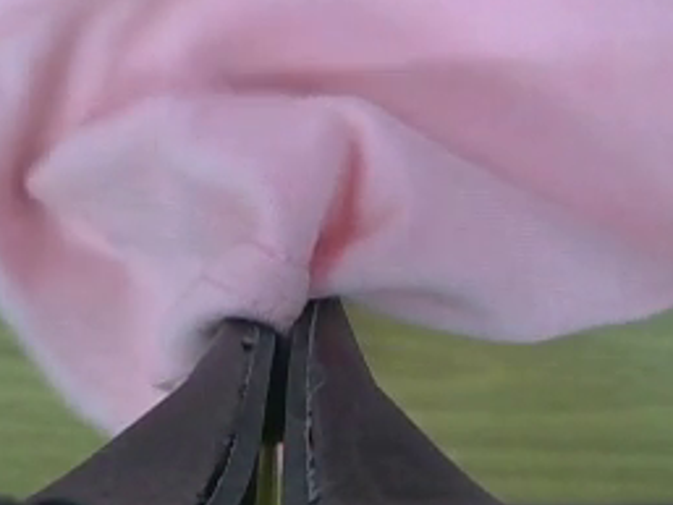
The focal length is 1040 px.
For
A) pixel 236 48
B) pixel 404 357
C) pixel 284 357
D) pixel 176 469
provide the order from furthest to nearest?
pixel 404 357 → pixel 236 48 → pixel 284 357 → pixel 176 469

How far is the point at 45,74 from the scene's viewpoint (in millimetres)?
197

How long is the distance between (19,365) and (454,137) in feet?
0.354

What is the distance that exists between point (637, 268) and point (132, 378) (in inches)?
4.12

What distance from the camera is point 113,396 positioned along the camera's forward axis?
0.219 meters

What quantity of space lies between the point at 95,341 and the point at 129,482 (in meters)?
0.136

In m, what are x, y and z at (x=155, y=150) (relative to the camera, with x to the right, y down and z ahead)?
(-0.034, -0.019, 0.194)

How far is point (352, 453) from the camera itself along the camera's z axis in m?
0.089

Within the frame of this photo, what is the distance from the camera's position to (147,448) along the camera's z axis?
0.298 ft

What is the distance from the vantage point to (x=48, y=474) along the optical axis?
0.240 metres

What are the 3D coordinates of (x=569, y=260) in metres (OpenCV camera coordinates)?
(0.046, 0.001, 0.204)

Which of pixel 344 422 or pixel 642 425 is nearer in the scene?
pixel 344 422

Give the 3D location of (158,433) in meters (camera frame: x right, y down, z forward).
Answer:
(-0.016, 0.016, 0.094)

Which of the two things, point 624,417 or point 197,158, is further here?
point 624,417

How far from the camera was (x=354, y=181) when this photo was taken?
7.73 inches

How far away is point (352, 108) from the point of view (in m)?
0.195

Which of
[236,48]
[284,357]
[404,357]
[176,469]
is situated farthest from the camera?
[404,357]

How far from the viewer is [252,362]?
11.4 cm

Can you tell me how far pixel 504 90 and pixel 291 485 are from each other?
124mm

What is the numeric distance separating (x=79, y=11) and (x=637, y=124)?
106mm

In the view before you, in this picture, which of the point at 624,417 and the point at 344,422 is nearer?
the point at 344,422

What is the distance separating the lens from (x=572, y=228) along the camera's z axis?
201mm

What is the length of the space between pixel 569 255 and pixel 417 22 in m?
0.055
